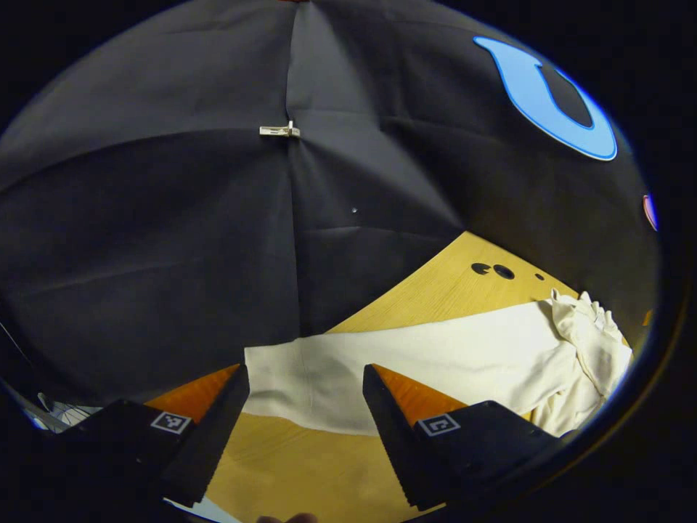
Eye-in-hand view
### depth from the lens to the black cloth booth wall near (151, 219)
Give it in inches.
13.8 in from the camera.

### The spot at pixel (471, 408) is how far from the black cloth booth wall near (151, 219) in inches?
My estimate is 22.5 in.

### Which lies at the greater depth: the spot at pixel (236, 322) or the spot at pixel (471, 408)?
The spot at pixel (236, 322) lies farther out.

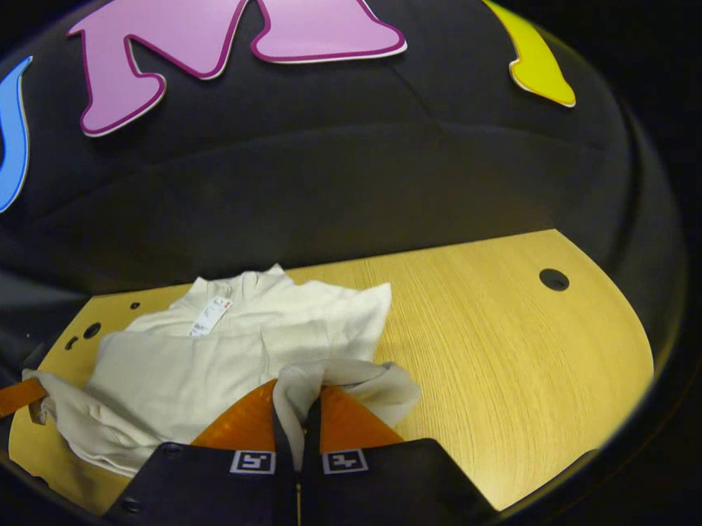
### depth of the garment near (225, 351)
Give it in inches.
10.9 in from the camera.

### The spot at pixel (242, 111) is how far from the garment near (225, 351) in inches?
My estimate is 12.2 in.

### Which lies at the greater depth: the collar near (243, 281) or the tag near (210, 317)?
The collar lies farther out.

